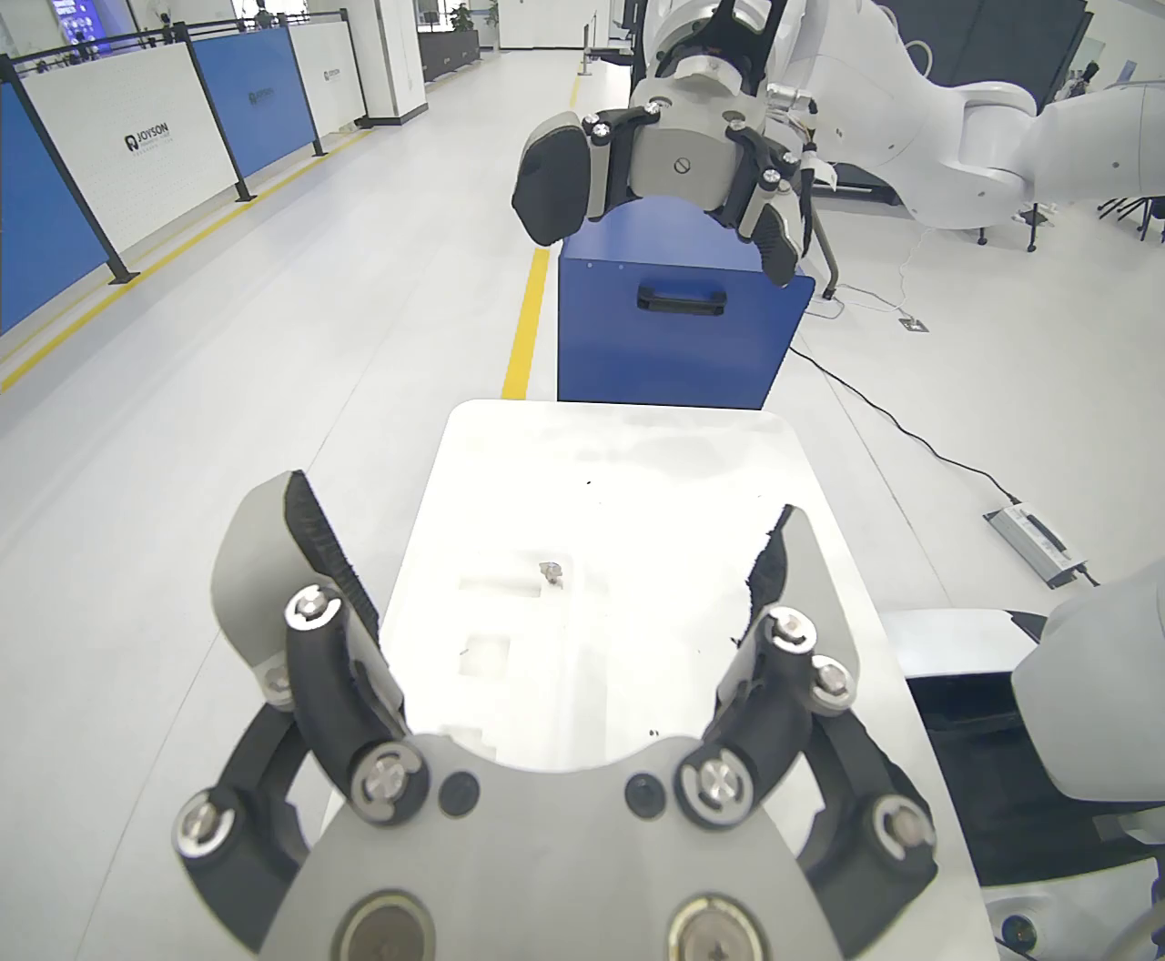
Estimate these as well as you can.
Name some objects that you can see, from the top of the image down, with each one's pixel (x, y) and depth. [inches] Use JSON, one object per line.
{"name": "green potted plant", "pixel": [460, 19], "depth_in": 219.9}
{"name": "white partition panel", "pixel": [325, 60], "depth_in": 156.4}
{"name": "blue partition panel", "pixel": [253, 82], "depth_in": 125.7}
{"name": "white partition panel", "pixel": [137, 135], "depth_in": 93.8}
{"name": "blue metal cabinet", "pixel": [661, 303], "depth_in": 27.4}

